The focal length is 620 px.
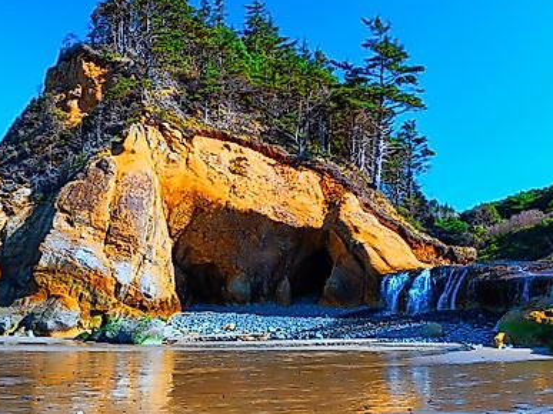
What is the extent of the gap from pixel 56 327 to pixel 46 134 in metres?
13.7

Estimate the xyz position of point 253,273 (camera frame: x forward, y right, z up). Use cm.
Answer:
(3464, -133, -374)

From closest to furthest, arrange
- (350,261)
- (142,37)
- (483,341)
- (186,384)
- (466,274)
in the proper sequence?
1. (186,384)
2. (483,341)
3. (466,274)
4. (350,261)
5. (142,37)

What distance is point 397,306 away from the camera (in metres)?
28.6

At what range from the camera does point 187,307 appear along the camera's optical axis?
113ft

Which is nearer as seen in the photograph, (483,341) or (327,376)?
(327,376)

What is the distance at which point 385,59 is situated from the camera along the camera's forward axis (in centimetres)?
4457

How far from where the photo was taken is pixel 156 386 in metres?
9.84

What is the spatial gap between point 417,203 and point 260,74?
22237mm

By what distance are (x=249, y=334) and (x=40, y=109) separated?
64.1ft

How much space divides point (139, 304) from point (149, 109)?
10738 mm

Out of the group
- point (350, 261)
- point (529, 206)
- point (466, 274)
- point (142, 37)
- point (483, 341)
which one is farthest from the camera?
point (529, 206)

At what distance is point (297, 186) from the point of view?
3493 centimetres

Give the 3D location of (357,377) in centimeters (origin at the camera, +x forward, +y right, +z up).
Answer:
(1098, 143, -304)

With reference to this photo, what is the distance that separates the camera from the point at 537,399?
27.8ft

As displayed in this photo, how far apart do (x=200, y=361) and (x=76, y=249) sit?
12011 millimetres

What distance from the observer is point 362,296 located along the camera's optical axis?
3299 cm

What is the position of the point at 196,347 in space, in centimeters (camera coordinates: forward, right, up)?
(1858, -246, -429)

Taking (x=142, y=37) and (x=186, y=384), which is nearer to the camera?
(x=186, y=384)

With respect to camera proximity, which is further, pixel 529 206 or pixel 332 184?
pixel 529 206

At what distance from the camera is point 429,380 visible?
1051 cm

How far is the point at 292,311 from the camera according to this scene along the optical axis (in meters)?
31.3

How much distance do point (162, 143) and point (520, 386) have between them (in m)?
23.8
